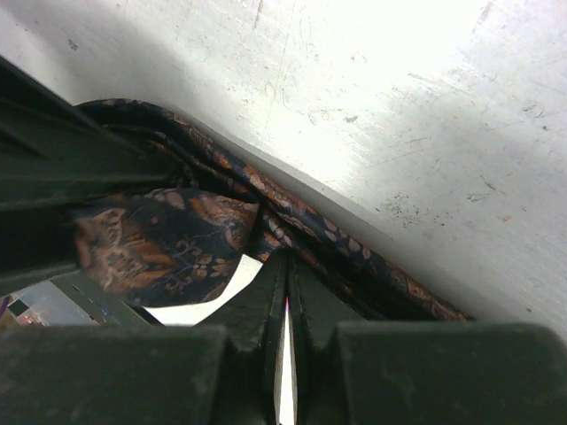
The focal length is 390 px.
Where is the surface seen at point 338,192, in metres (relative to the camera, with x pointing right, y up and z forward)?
(0.017, 0.006, 0.119)

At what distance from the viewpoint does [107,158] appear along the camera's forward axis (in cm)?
13.0

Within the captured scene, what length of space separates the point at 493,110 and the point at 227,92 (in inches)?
3.01

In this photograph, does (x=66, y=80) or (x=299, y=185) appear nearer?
(x=299, y=185)

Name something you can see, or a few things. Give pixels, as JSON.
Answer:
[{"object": "tie", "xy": [340, 257]}]

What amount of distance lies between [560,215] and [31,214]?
0.149 m

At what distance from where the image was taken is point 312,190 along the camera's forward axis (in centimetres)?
12.5

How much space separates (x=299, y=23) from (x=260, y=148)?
0.144ft

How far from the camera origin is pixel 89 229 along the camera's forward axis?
0.395 ft

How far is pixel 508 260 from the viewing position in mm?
99

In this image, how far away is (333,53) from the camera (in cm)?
9.3

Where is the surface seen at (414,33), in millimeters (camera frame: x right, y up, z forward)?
(28, 38, 80)

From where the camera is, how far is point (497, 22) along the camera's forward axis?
2.77 inches

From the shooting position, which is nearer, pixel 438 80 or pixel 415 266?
pixel 438 80

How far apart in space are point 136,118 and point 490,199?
0.122 metres

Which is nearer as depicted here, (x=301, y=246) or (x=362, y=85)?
(x=362, y=85)

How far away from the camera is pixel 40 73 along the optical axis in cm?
18.4

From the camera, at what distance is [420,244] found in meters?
0.113
